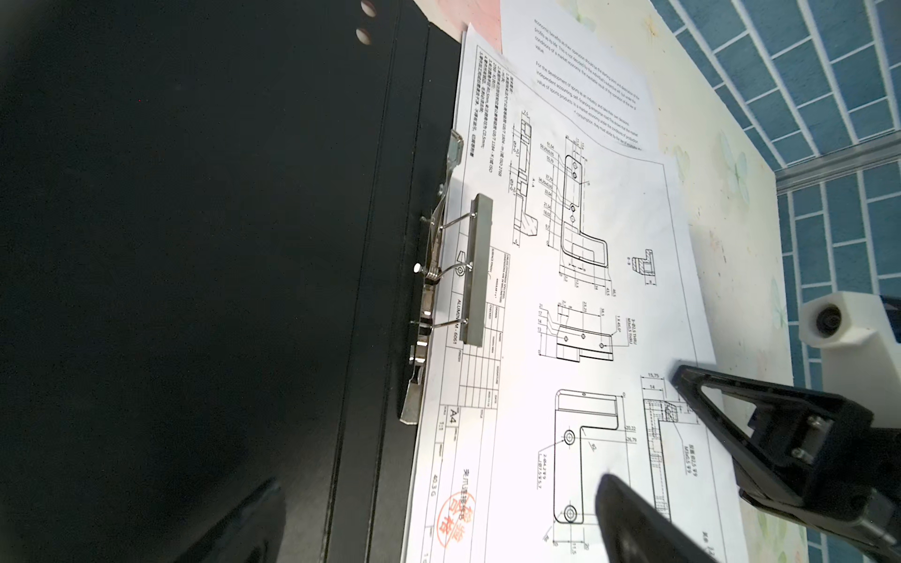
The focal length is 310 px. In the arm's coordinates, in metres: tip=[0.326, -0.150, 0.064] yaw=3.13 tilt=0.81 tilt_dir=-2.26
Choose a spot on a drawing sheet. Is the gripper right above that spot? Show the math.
Drawing sheet: at (561, 292)
Where the gripper would land: (372, 446)
Gap right in the image ≈ 0.128 m
Gap up in the image ≈ 0.072 m
Image right, in the arm's axes = (cos(yaw), sin(yaw)) = (cos(3.13), sin(3.13)) = (-1.000, 0.012)
Image up, in the arm's axes = (-sin(yaw), cos(yaw)) = (-0.012, -1.000)
Move = gap right * image right + gap up * image up = 0.128 * (-1.000, 0.012) + 0.072 * (-0.012, -1.000) = (-0.129, -0.070) m
Target = tip + move = (0.326, -0.150) + (-0.129, -0.070) = (0.197, -0.220) m
Length of the move = sqrt((-0.129)^2 + (-0.070)^2) = 0.147 m
Lined up (within 0.02 m)? 0.147 >= 0.02, so no
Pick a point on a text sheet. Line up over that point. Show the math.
Text sheet: at (584, 88)
Where the gripper would land: (372, 446)
Gap right in the image ≈ 0.179 m
Gap up in the image ≈ 0.239 m
Image right, in the arm's axes = (cos(yaw), sin(yaw)) = (cos(3.13), sin(3.13)) = (-1.000, 0.012)
Image up, in the arm's axes = (-sin(yaw), cos(yaw)) = (-0.012, -1.000)
Move = gap right * image right + gap up * image up = 0.179 * (-1.000, 0.012) + 0.239 * (-0.012, -1.000) = (-0.182, -0.237) m
Target = tip + move = (0.326, -0.150) + (-0.182, -0.237) = (0.144, -0.387) m
Length of the move = sqrt((-0.182)^2 + (-0.237)^2) = 0.299 m
Lined up before moving (within 0.02 m)? 0.299 >= 0.02, so no
